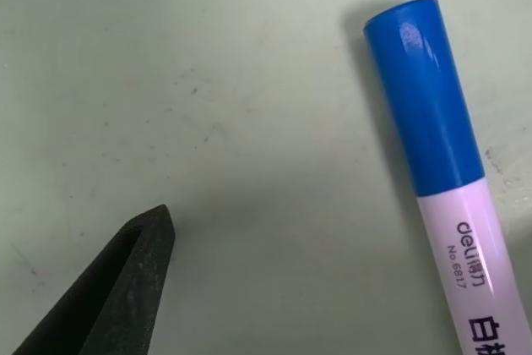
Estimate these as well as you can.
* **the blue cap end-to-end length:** 3.8 cm
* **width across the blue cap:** 1.4 cm
